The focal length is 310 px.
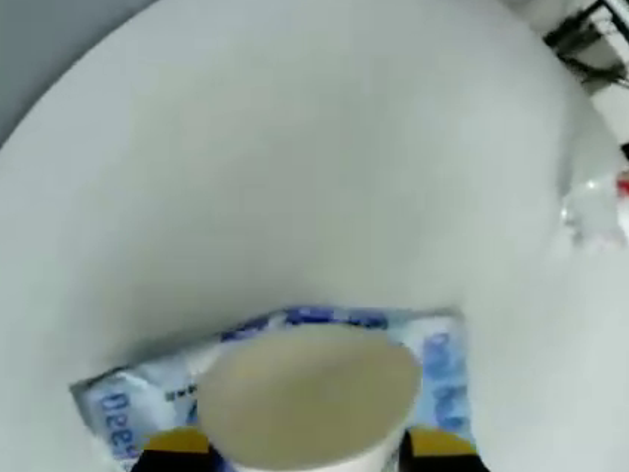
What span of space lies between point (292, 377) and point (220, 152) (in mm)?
131

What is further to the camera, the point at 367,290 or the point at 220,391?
the point at 367,290

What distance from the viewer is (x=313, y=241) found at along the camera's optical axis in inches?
6.59

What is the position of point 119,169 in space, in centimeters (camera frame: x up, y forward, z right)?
(4.3, 15.6, -11.3)

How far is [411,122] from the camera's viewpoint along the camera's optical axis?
195 millimetres

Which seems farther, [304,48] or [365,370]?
[304,48]

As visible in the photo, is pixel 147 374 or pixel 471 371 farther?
pixel 471 371

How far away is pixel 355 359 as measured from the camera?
8.8 centimetres

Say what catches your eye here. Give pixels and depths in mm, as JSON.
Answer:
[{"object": "white paper cup", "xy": [304, 408], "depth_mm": 72}, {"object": "white table", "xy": [263, 152], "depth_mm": 172}]

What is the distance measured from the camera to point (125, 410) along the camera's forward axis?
0.118 metres

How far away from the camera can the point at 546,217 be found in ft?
0.682

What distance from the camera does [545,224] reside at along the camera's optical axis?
20.6 cm

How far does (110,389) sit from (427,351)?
0.172 meters

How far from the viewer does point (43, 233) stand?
14.0 cm

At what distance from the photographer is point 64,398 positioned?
0.123m

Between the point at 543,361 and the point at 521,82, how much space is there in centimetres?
26.1

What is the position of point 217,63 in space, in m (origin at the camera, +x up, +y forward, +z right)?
(0.118, 0.179, -0.062)

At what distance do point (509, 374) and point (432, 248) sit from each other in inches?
4.40
